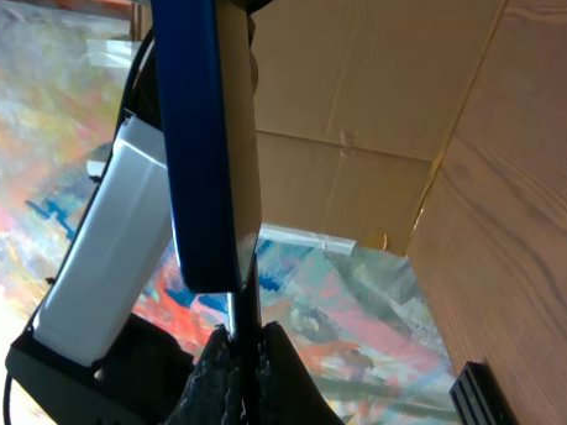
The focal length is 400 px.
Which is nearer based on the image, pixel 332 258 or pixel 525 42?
pixel 525 42

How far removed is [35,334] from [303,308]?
2.547ft

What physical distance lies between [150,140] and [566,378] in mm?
433

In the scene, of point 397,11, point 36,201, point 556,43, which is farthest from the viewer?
point 36,201

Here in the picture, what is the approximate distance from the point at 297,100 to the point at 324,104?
0.050 metres

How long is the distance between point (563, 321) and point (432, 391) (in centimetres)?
74.6

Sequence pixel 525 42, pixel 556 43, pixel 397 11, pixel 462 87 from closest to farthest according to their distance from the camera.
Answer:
1. pixel 556 43
2. pixel 525 42
3. pixel 397 11
4. pixel 462 87

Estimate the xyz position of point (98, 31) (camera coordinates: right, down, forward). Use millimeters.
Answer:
(-351, -344, 718)

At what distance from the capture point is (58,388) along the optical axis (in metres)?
0.252

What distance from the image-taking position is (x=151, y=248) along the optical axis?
0.235m

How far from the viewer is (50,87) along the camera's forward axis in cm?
76.8

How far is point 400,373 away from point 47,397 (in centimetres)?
96.3

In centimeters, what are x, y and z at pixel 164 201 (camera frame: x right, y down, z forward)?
(-6.8, -0.6, 22.2)

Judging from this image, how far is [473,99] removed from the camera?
70.2 centimetres

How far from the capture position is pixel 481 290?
1.872 feet

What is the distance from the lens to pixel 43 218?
2.957ft

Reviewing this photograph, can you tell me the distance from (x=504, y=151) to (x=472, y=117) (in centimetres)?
13.5

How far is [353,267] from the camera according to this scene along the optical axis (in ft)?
3.048

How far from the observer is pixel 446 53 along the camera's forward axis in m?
0.704

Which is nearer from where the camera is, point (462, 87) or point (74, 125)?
point (462, 87)

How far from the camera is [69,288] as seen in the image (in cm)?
24.4

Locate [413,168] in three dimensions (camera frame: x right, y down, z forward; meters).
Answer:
(0.245, -0.084, 0.803)

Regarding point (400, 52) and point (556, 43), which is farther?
point (400, 52)
